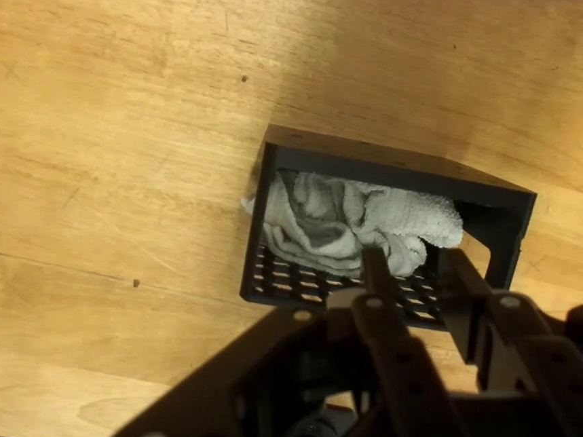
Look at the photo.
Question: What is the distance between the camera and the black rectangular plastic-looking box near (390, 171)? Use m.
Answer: 0.234 m

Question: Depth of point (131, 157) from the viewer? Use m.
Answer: 0.355 m

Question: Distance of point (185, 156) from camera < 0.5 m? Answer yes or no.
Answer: yes

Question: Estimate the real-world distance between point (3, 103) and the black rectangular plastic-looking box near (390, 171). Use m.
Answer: 0.267 m

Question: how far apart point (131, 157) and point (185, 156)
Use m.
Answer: 0.037 m

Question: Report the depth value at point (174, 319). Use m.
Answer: 0.385 m

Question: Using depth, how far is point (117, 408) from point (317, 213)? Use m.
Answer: 0.232 m

